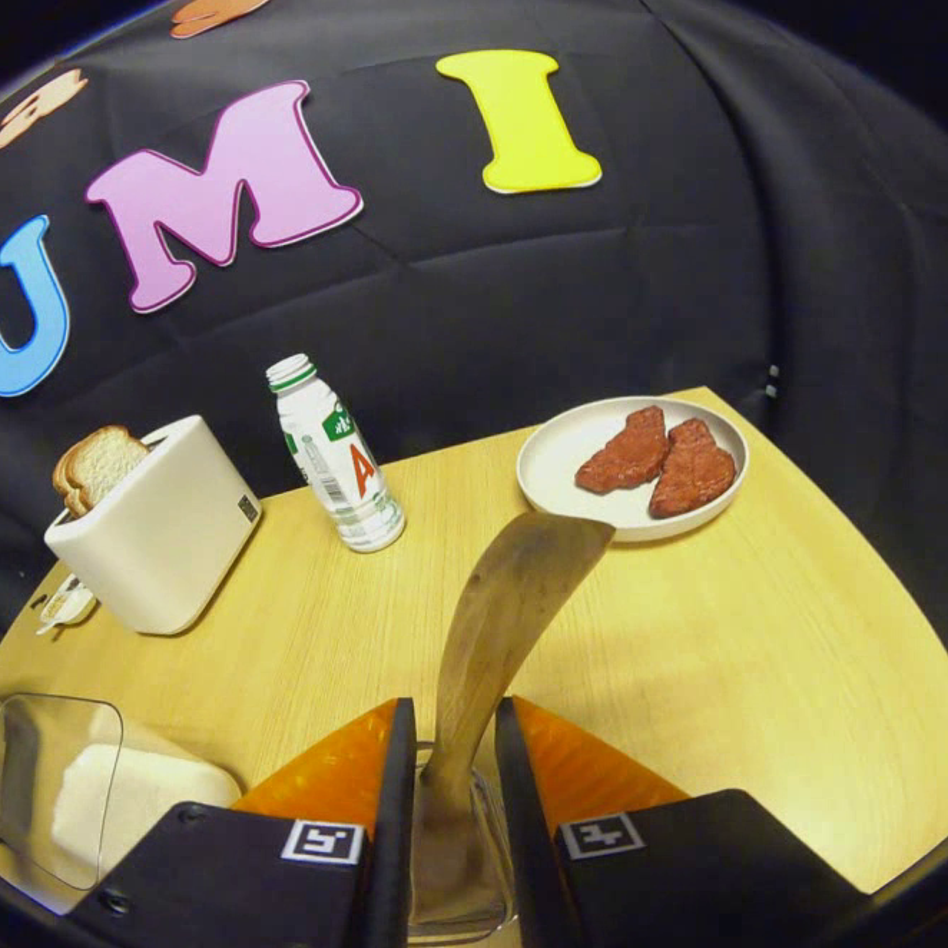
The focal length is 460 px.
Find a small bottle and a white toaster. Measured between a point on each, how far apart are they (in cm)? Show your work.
Small bottle: at (330, 454), depth: about 35.5 cm
White toaster: at (159, 533), depth: about 37.4 cm
Gap across the image: about 19.6 cm
Depth gap = 37.4 - 35.5 = 1.9 cm
Distance = sqrt(gap across the image^2 + depth gap^2) = sqrt(19.6^2 + 1.9^2) = 19.7 cm
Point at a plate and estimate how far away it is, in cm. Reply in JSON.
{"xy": [593, 504], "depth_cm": 35.0}
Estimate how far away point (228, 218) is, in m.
0.432
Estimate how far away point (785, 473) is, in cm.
30.0
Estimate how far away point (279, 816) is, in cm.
6.6
